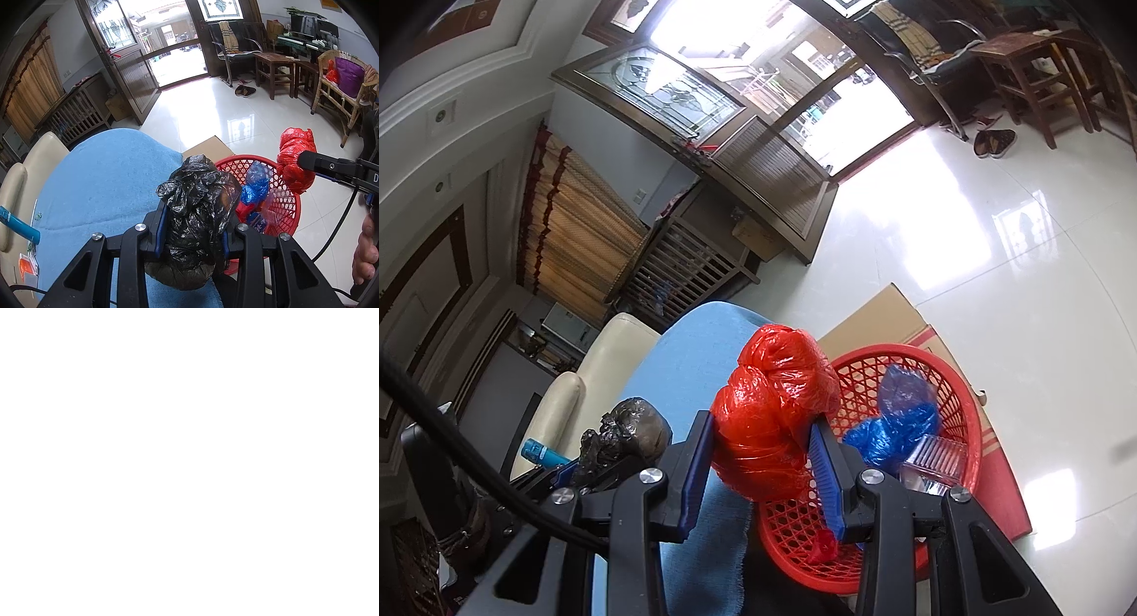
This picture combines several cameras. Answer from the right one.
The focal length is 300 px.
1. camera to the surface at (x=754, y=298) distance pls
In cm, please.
218.2 centimeters
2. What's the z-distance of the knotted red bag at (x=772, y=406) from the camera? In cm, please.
10.4 centimeters
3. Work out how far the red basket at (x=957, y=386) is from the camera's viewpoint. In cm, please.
20.4 centimeters
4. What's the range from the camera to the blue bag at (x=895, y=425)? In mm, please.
250 millimeters
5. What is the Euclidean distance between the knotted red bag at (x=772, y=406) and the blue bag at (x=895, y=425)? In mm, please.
207 millimeters
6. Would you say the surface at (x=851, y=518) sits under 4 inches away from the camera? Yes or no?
yes
